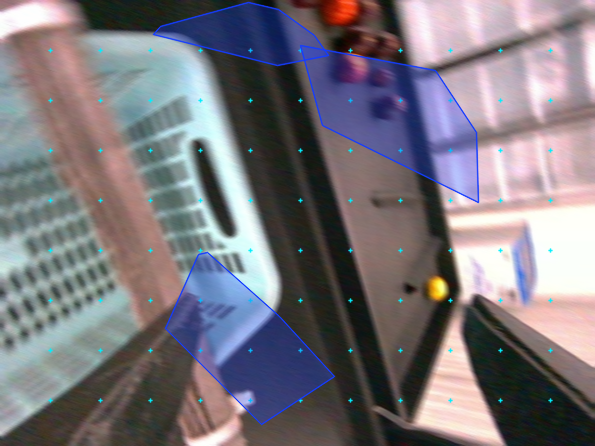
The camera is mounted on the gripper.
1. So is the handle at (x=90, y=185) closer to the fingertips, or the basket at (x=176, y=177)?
Pretty sure it's the handle.
